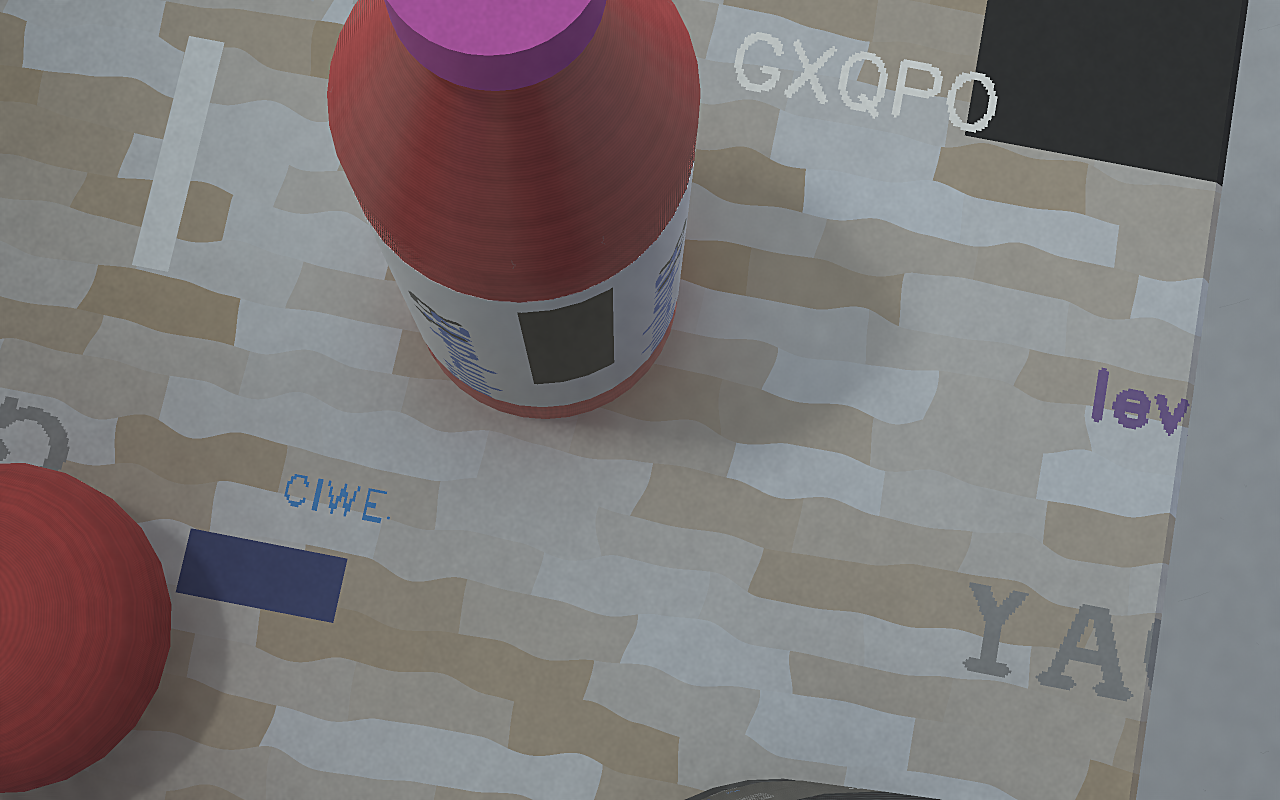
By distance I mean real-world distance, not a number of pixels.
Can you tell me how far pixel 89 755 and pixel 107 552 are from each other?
0.040m

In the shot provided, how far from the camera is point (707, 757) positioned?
0.404 m

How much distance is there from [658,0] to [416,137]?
0.152 ft

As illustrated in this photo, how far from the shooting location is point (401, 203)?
286 millimetres

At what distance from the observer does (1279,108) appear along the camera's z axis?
115.4 centimetres

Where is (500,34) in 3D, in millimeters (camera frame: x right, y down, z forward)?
(-18, -46, 240)

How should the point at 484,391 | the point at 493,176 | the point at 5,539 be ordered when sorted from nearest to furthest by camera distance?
the point at 493,176 → the point at 5,539 → the point at 484,391

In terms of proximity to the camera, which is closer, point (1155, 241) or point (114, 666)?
point (114, 666)

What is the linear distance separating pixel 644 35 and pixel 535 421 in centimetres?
15.2

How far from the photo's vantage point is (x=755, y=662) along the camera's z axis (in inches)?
16.04

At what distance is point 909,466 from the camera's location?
41.5 centimetres

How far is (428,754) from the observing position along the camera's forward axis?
40.3cm

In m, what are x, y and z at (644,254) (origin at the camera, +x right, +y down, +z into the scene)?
(0.001, -0.024, 0.313)

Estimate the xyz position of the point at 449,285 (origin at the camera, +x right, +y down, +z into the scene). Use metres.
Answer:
(-0.031, -0.019, 0.308)

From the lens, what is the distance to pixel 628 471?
41.5 centimetres

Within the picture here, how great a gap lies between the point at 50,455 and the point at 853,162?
0.621ft

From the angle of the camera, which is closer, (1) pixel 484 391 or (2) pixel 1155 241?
(1) pixel 484 391

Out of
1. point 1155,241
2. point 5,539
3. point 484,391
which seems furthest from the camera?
point 1155,241

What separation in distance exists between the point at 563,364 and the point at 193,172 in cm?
11.7

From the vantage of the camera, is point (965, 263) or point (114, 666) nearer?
point (114, 666)

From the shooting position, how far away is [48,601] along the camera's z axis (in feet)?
1.155

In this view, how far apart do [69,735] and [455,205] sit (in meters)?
0.145

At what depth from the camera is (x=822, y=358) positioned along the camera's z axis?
1.377 ft
